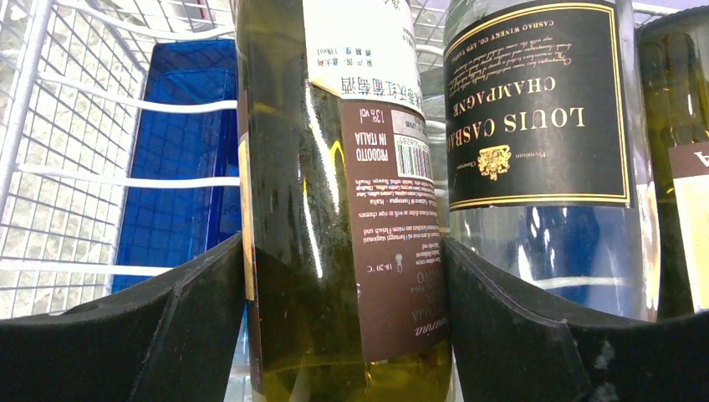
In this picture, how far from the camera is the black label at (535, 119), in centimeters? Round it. 14
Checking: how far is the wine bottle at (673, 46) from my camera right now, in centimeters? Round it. 18
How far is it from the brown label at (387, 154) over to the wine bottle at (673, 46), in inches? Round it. 7
